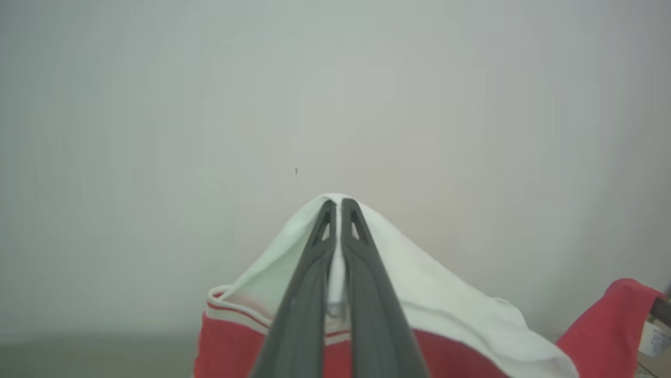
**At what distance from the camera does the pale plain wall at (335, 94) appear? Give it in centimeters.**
36.1 centimeters

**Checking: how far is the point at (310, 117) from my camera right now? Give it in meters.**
0.361 meters

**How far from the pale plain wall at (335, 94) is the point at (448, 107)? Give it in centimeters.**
19.2 centimeters

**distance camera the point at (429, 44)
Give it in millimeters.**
376 millimeters

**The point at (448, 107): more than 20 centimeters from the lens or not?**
yes

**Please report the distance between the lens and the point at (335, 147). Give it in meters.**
0.382 meters

